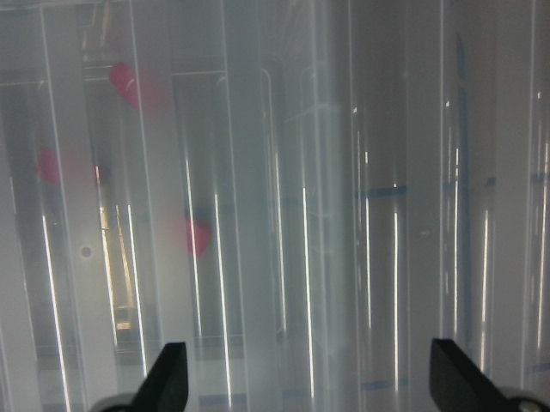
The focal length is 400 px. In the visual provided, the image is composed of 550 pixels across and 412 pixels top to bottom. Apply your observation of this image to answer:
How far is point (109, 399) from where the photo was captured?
311 mm

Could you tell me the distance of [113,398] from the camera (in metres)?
0.311

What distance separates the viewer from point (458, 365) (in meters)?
0.124

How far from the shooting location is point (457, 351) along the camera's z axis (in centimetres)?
13.2

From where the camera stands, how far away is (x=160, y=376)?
0.395 feet

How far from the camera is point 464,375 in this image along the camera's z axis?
4.65 inches
